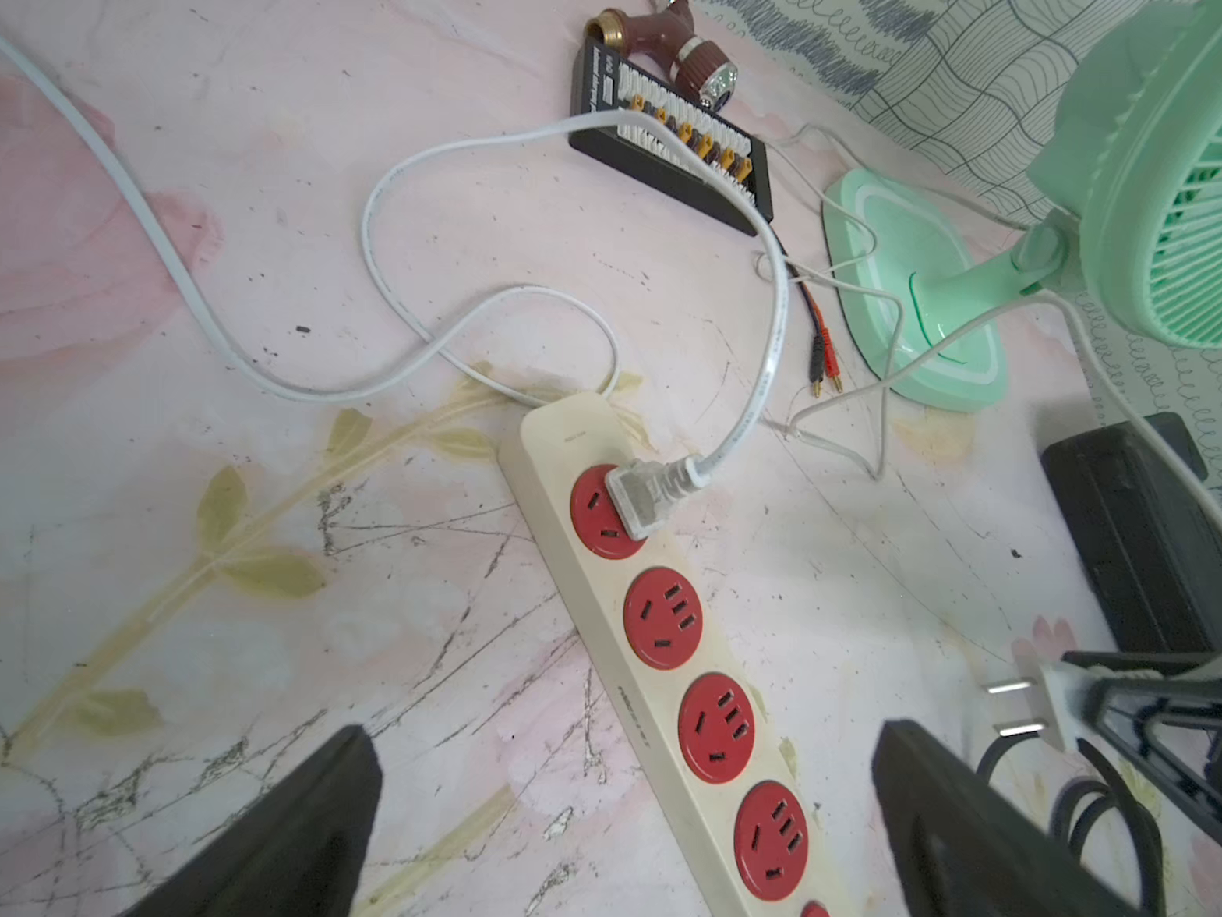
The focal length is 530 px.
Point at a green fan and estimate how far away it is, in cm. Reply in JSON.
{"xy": [1212, 161], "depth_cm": 23.4}
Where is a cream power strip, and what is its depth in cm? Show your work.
Pixel: (703, 738)
Edges: (617, 710), (731, 656)
Size in pixels = √((731 - 617)² + (710 - 656)²) = 126 px
Real size ≈ 5.2 cm
Distance from the camera = focal length × real size / size in pixels = 530 × 5.2 / 126 = 21.9 cm
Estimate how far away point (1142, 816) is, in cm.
37.2
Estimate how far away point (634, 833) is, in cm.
21.0
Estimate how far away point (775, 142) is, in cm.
42.0
